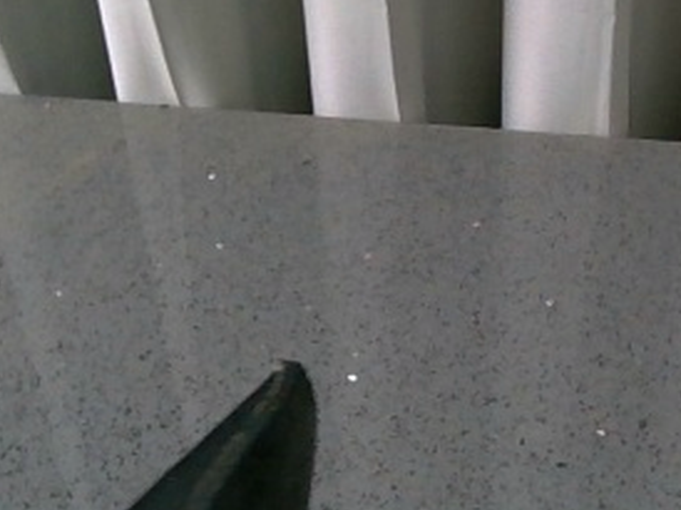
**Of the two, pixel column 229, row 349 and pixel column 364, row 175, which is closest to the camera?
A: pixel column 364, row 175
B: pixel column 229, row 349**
B

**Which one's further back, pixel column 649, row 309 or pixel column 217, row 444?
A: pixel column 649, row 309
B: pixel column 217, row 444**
A

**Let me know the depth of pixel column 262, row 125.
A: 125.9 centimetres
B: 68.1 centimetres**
B

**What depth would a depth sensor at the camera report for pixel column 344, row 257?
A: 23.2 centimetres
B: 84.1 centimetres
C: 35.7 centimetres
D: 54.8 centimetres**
D

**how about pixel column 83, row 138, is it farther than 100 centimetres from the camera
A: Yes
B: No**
B

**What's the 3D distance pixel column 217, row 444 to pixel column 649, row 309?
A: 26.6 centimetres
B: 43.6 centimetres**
B

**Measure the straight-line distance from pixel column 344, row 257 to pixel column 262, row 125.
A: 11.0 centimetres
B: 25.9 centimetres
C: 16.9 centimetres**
C

